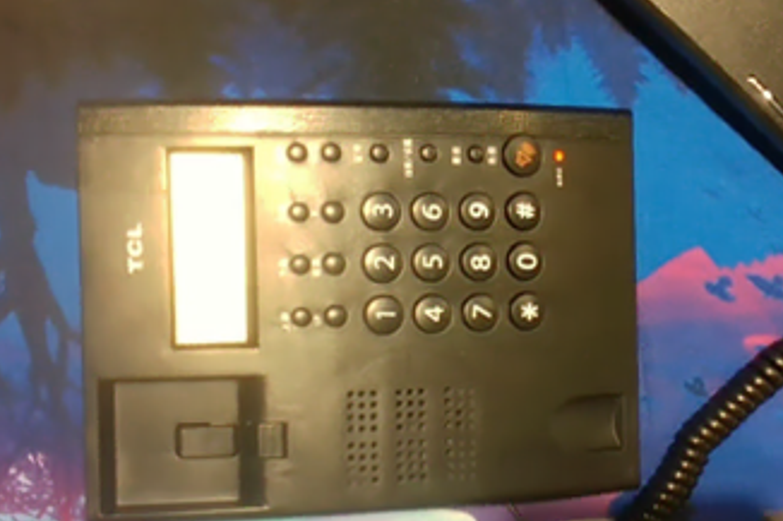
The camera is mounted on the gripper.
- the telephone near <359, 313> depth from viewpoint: 15.1 inches
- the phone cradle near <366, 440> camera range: 15.1 inches
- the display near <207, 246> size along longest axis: 2.7 inches
